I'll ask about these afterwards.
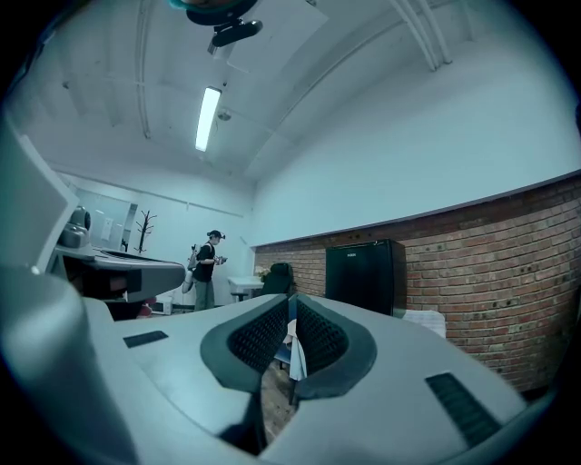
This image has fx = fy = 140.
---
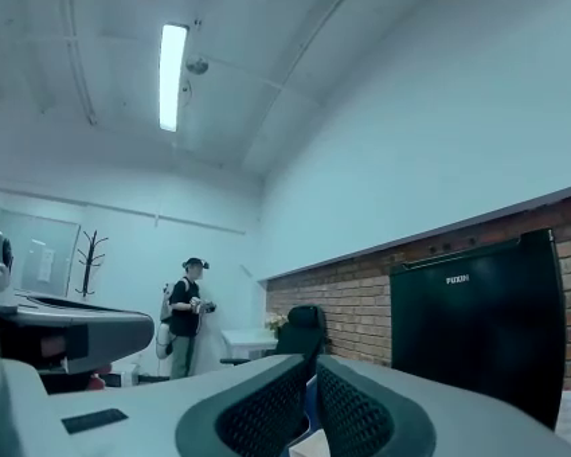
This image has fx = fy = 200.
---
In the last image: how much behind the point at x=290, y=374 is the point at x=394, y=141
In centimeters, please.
95.1 centimeters
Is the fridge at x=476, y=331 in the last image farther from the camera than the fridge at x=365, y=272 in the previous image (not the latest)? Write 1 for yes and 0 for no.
0
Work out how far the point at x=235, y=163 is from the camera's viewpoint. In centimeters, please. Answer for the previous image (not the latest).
290.8 centimeters
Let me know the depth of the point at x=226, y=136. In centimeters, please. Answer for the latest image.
275.7 centimeters
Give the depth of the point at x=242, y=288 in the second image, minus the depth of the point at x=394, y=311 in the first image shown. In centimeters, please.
227.6 centimeters
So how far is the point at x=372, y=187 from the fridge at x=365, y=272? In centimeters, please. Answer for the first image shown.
74.2 centimeters
